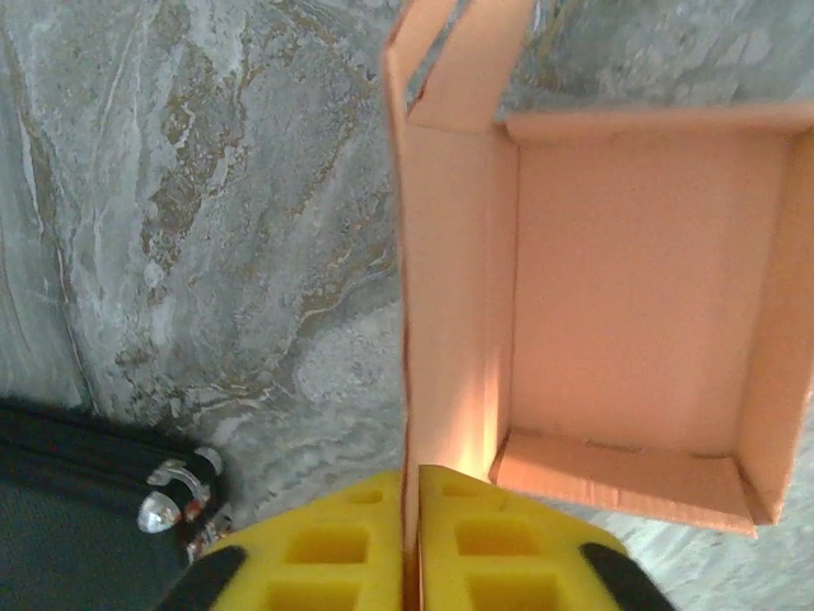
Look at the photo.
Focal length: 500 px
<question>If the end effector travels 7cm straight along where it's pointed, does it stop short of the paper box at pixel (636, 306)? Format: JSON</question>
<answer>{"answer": true}</answer>
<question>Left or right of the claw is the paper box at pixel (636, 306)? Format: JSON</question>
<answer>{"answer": "right"}</answer>
